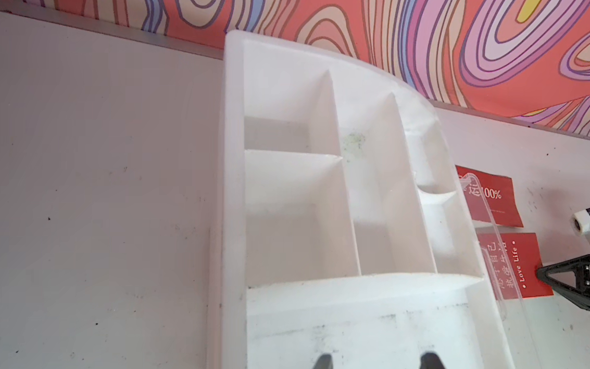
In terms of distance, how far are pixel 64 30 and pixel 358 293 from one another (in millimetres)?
508

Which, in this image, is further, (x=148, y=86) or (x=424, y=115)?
(x=148, y=86)

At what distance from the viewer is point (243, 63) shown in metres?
0.197

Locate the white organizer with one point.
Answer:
(309, 194)

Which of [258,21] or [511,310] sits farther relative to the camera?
[258,21]

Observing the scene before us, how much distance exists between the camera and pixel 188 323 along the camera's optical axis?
1.258 feet

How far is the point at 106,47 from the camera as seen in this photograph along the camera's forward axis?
51.4 cm

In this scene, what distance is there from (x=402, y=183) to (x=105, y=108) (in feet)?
1.271

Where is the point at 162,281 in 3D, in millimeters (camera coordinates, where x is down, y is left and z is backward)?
(91, 126, -397)

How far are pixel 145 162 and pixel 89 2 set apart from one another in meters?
0.237

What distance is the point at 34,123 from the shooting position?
448 millimetres

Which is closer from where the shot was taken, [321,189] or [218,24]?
[321,189]

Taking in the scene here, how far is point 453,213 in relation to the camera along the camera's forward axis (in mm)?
241

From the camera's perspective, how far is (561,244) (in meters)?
0.537

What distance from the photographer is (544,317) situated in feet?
1.523

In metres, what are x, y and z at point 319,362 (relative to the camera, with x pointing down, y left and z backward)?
(0.044, -0.008, -0.093)

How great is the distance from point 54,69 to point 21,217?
0.176 metres

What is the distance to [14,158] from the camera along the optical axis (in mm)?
427
